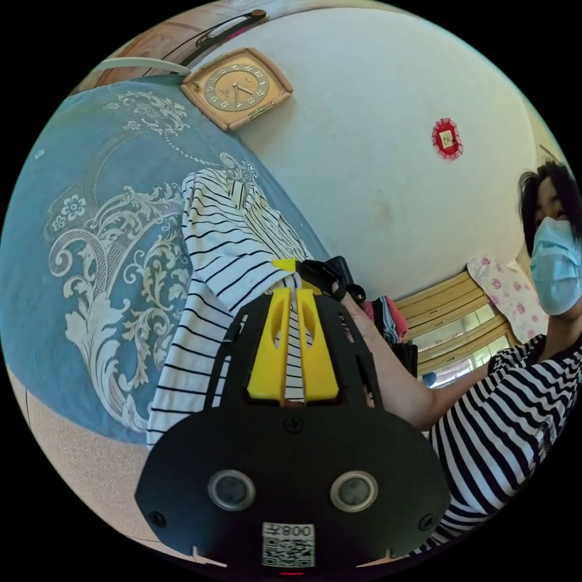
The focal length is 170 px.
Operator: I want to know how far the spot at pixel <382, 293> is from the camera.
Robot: Approx. 182.2cm.
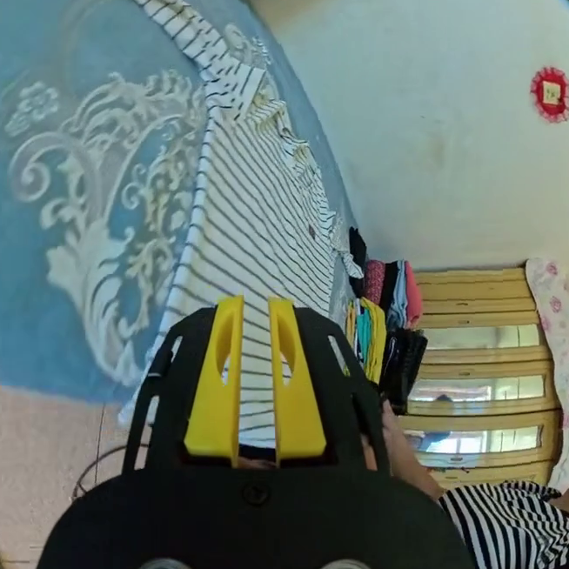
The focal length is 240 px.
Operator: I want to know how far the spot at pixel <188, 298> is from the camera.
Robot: Approx. 26.9cm.
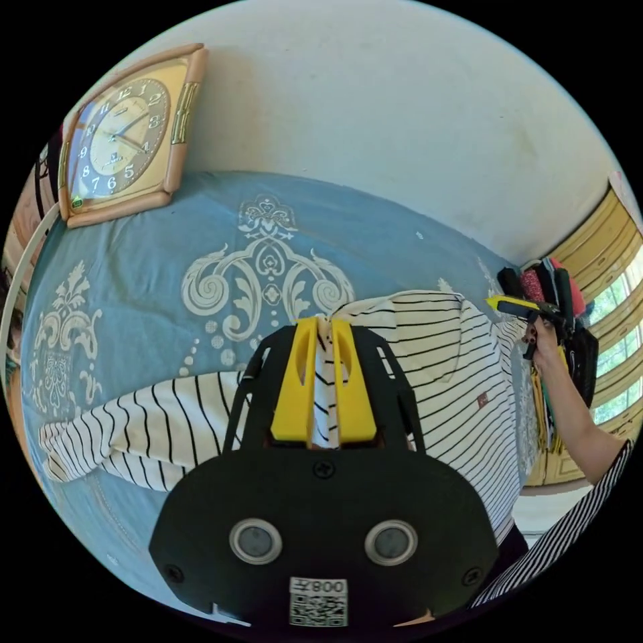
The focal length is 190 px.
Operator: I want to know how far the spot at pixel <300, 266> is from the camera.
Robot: Approx. 30.0cm.
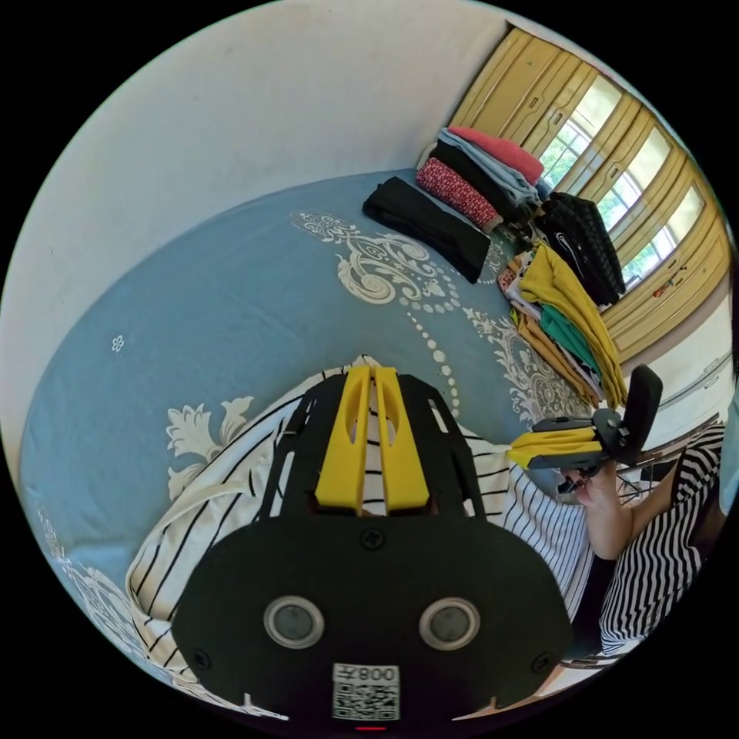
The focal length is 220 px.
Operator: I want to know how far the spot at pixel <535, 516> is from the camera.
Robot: Approx. 26.2cm.
